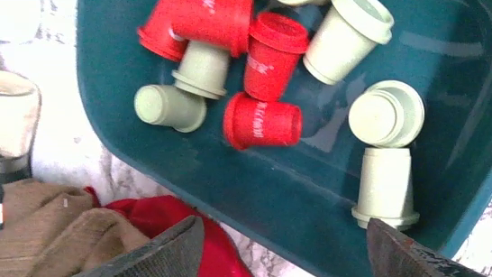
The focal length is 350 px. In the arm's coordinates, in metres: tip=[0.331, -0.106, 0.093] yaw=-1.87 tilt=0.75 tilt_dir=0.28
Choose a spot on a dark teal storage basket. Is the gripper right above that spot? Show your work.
Dark teal storage basket: pixel (483, 34)
Going straight down, the gripper lands at: (341, 177)
Gap right in the picture ≈ 0.070 m
Gap up in the picture ≈ 0.081 m
Picture right, in the arm's axes = (cos(yaw), sin(yaw)) = (cos(-1.87), sin(-1.87)) = (-0.295, -0.956)
Picture up, in the arm's axes = (-sin(yaw), cos(yaw)) = (0.956, -0.295)
Move = gap right × picture right + gap up × picture up = 0.070 × (-0.295, -0.956) + 0.081 × (0.956, -0.295) = (0.057, -0.091) m
New position = tip + move = (0.331, -0.106) + (0.057, -0.091) = (0.388, -0.197) m
Distance to move = √(0.057² + (-0.091)²) = 0.107 m
Lined up (within 0.02 m)? 0.107 ≥ 0.02, so no
